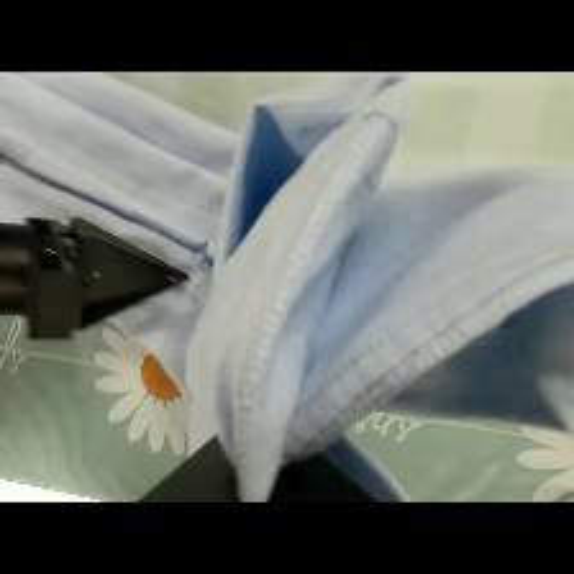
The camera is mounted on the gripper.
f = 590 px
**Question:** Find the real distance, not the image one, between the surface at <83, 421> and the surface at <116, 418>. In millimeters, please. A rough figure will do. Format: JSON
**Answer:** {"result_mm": 31}

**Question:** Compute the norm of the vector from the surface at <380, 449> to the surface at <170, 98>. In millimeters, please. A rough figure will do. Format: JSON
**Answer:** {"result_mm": 292}

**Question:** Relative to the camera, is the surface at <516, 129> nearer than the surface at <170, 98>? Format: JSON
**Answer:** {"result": true}

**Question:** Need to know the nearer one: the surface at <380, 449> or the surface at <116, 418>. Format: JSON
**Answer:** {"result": "surface at <380, 449>"}

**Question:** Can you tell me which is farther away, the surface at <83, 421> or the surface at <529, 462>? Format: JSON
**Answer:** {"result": "surface at <83, 421>"}

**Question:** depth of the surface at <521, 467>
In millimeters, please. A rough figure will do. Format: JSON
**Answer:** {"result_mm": 386}

